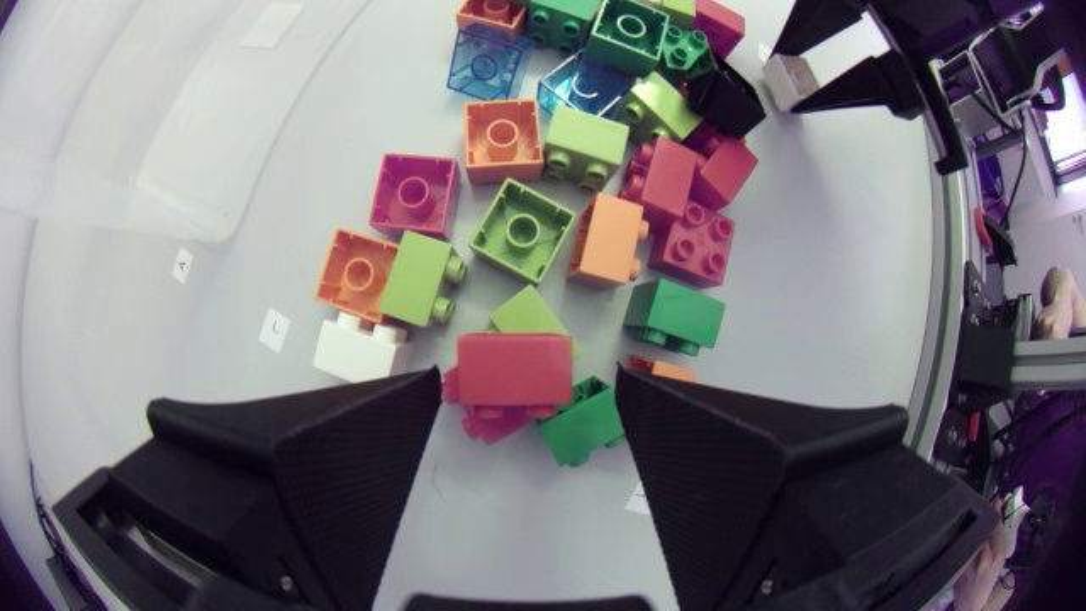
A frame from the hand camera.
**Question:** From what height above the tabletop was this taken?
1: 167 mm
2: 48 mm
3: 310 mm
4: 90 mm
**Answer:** 1

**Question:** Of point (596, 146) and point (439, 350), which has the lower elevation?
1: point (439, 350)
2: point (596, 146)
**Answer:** 1

